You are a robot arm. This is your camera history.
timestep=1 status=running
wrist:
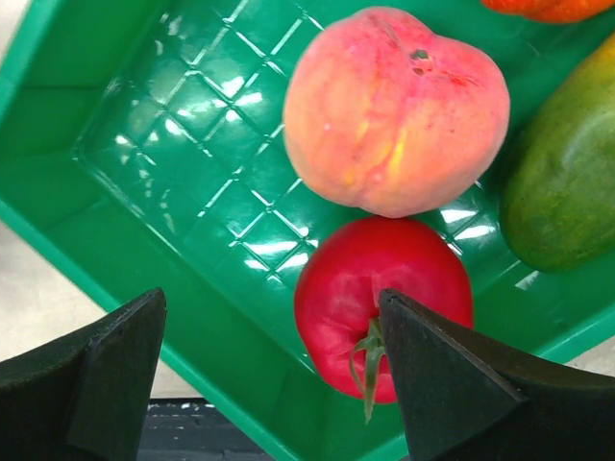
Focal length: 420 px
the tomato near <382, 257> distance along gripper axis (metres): 0.022
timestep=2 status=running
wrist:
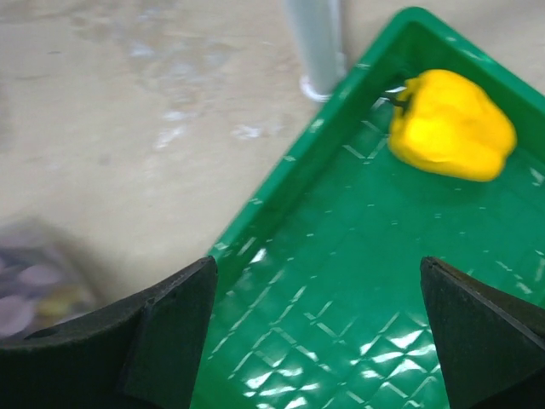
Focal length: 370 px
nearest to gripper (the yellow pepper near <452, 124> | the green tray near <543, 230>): yellow pepper
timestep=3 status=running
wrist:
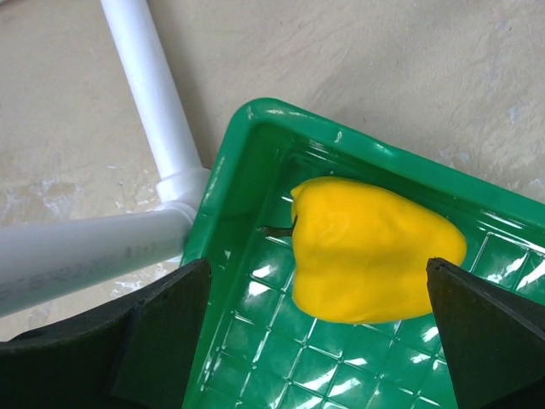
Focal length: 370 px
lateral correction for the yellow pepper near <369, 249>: right
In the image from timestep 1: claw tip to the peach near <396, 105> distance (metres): 0.079
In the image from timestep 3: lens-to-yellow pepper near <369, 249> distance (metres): 0.162
